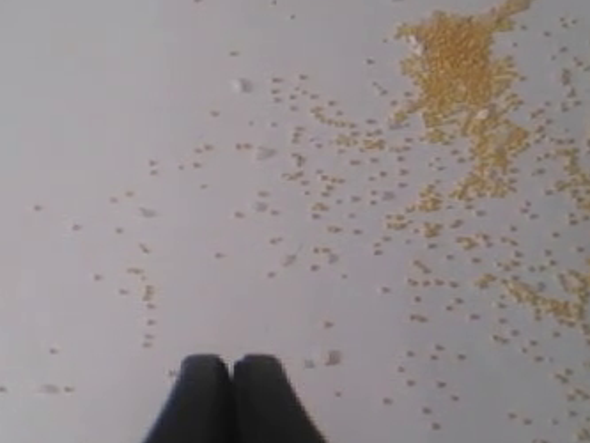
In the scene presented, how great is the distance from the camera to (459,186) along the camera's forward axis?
10.22 inches

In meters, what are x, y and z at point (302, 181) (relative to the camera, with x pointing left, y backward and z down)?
(-0.002, -0.258, -0.012)

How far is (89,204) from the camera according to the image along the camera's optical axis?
254 mm

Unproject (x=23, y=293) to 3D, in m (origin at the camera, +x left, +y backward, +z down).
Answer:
(0.079, -0.250, 0.021)

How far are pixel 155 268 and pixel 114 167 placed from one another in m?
0.03

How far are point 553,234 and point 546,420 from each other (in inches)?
2.05

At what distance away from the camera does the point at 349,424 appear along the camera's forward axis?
0.25 m

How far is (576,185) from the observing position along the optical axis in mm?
261

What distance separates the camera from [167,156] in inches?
10.10

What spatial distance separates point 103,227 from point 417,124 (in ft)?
0.32

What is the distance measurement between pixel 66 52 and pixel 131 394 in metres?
0.10

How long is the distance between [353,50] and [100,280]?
0.335ft

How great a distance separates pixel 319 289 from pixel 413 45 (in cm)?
7.9

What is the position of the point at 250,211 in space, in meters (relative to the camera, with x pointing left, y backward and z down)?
(0.013, -0.256, -0.003)

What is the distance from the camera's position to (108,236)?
25.3cm

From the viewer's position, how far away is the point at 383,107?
262 mm

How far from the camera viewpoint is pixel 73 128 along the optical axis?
0.840ft

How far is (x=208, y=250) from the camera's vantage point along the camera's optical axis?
254 mm
